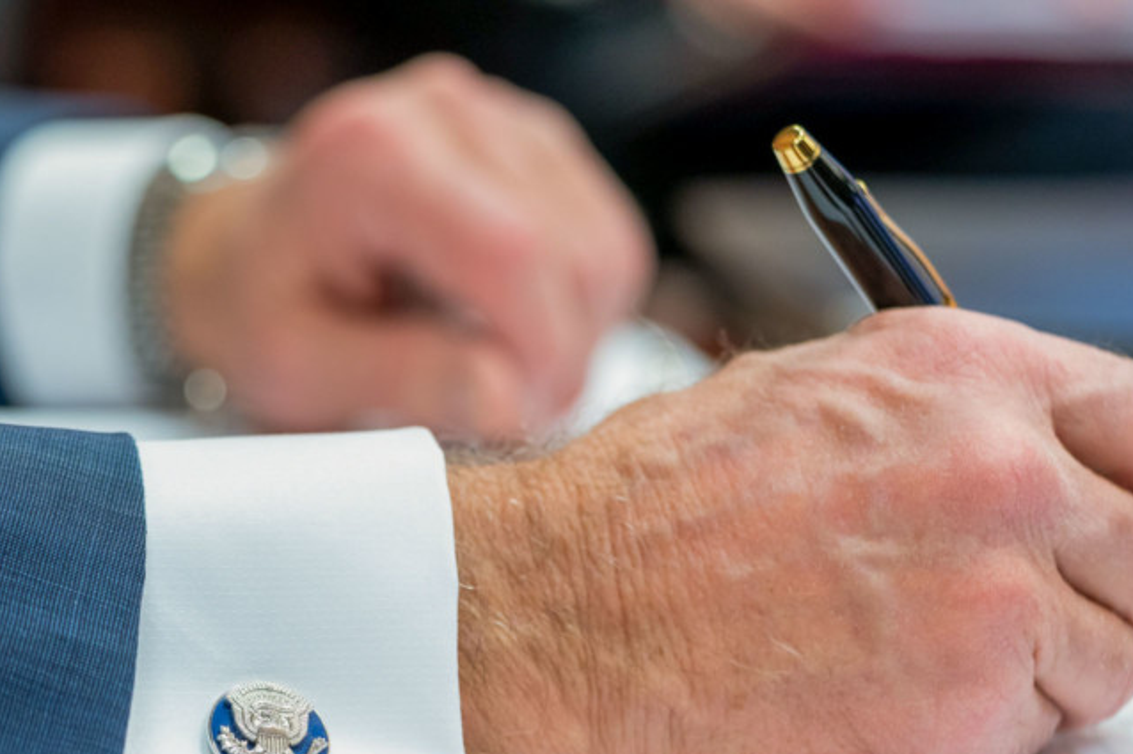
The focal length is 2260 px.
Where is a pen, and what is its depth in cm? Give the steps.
Position in the image: (856, 227)
Endpoints: (776, 135), (924, 304)
Size in pixels = √((924 - 776)² + (304 - 135)²) = 225 px
Real size ≈ 3.7 cm
Distance from the camera = focal length × real size / size in pixels = 2260 × 3.7 / 225 = 37.2 cm
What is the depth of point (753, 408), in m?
0.360
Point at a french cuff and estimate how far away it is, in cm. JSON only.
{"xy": [308, 628], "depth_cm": 34.5}
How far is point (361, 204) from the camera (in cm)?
55.4
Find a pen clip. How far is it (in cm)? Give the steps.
Position in the image: (910, 247)
Endpoints: (856, 181), (956, 306)
Size in pixels = √((956 - 856)² + (306 - 181)²) = 160 px
Real size ≈ 2.6 cm
Distance from the camera = focal length × real size / size in pixels = 2260 × 2.6 / 160 = 36.7 cm
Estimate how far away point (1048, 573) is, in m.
0.349
